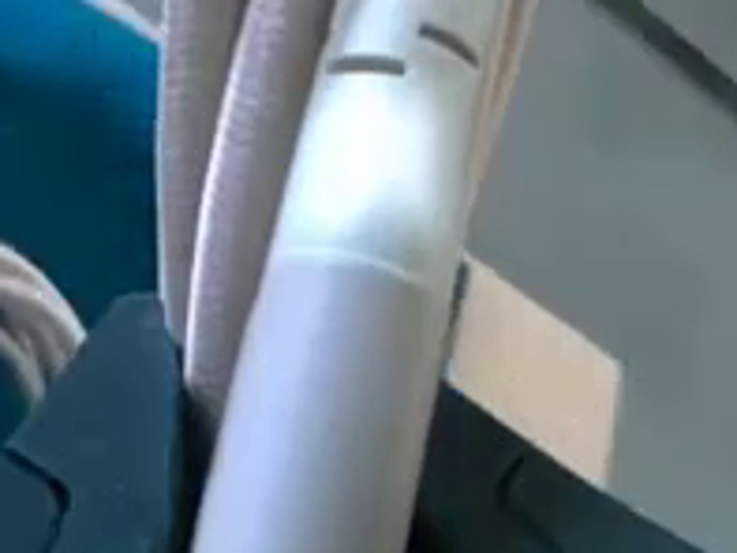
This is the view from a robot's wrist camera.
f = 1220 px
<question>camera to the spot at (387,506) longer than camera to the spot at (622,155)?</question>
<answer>no</answer>
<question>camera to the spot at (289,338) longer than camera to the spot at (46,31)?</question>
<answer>no</answer>
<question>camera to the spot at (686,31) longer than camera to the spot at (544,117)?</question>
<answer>yes</answer>
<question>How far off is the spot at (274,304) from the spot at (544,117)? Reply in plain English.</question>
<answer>The spot at (274,304) lies at a distance from the spot at (544,117) of about 208.8 centimeters.</answer>
